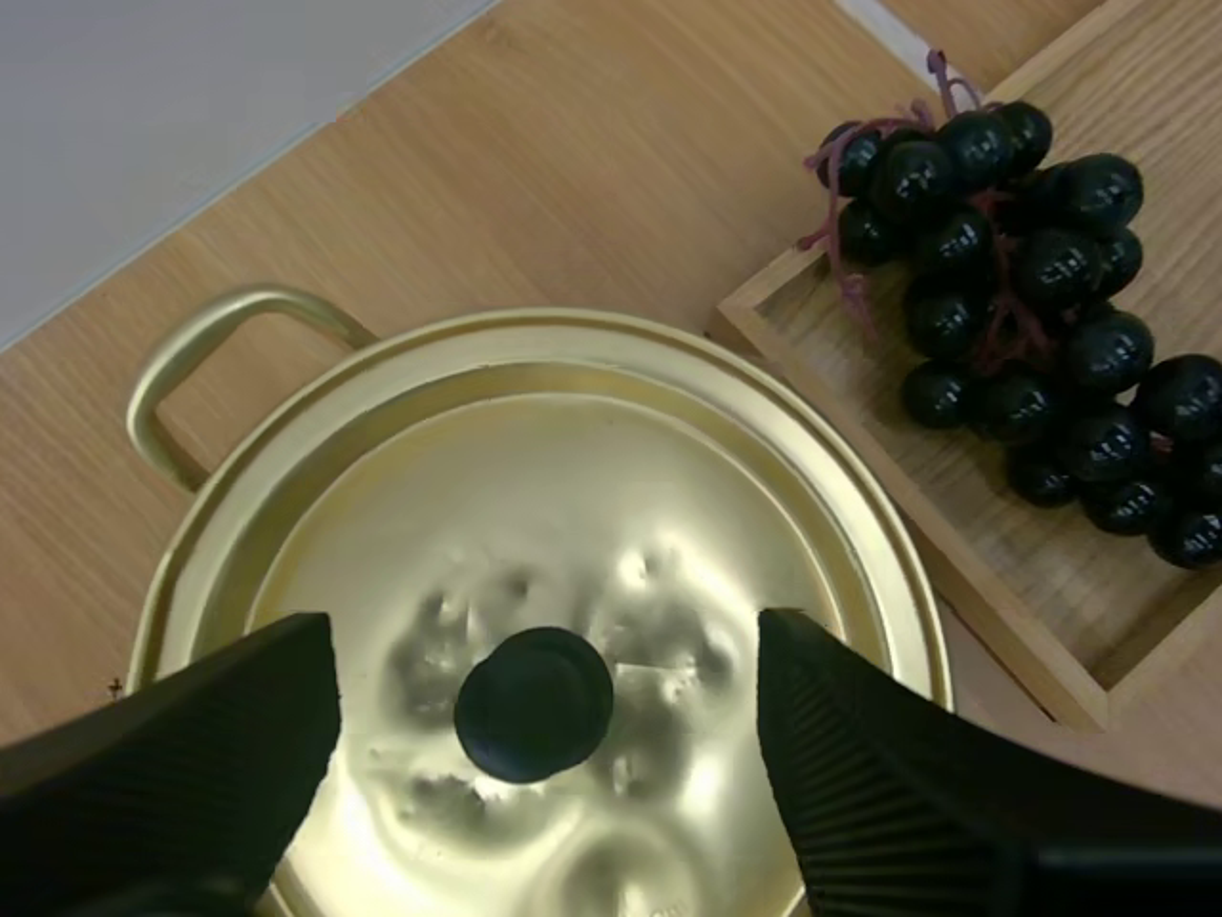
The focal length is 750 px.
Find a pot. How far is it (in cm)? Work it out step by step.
Pixel: (499, 476)
Endpoints: (147, 601), (930, 601)
Size in pixels = 930 - 147 = 783 px
Actual size ~ 16.5 cm
Depth = focal length * actual size / size in pixels = 750 * 16.5 / 783 = 15.8 cm
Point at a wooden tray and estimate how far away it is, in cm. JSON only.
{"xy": [1075, 606], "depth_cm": 22.0}
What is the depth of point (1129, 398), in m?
0.20
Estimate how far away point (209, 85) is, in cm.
26.6
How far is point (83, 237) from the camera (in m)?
0.25
